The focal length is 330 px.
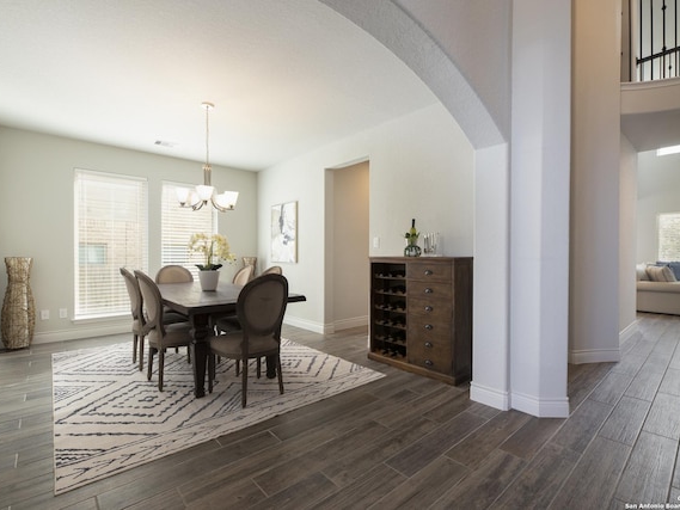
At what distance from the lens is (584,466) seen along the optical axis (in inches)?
67.9

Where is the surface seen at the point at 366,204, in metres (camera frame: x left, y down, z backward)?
(-0.44, -0.82, -5.38)

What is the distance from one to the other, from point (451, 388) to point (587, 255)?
87.5 inches

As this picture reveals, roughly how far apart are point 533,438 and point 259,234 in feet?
17.3

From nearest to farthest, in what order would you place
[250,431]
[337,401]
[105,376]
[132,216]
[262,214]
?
[250,431], [337,401], [105,376], [132,216], [262,214]

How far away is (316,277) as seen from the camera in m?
4.97

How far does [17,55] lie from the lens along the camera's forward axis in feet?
8.52

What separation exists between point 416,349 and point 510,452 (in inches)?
52.7

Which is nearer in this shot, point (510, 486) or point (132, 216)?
point (510, 486)

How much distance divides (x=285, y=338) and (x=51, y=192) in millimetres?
3634

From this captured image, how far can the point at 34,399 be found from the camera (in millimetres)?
2658

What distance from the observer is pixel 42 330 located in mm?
4365

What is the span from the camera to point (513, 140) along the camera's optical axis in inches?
93.9

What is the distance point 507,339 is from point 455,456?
0.97 meters

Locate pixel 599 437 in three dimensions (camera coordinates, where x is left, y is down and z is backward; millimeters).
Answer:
(-1594, 1122, -1995)

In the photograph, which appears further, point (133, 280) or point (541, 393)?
point (133, 280)

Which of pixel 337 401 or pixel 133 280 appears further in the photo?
pixel 133 280

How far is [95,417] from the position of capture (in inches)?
92.4

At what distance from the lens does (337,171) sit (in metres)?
5.00

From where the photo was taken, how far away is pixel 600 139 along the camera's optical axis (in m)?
3.50

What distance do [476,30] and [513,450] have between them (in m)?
2.57

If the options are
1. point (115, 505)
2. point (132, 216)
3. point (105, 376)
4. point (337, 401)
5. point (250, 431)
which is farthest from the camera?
point (132, 216)

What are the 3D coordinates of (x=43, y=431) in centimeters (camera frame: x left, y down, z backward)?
(192, 115, -217)
